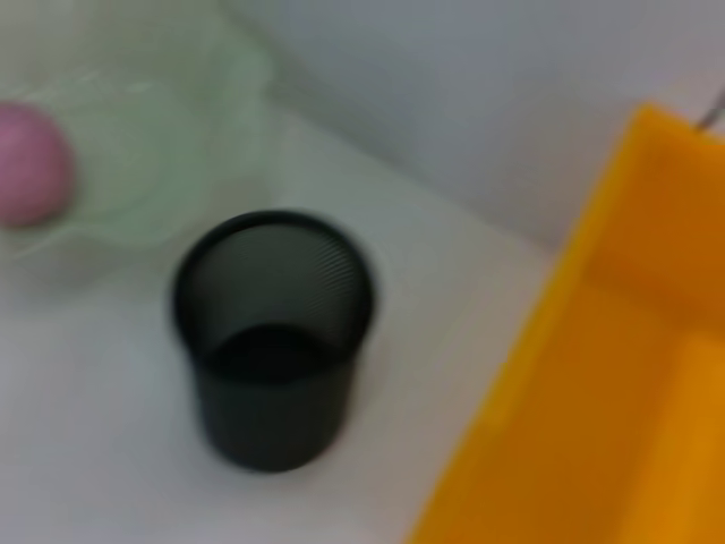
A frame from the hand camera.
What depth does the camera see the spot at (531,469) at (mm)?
360 mm.

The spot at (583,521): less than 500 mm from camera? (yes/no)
Yes.

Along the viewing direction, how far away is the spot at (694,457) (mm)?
375 mm.

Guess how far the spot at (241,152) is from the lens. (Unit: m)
0.454 m.

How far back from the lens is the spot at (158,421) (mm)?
352 mm.

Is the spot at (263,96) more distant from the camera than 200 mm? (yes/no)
Yes.

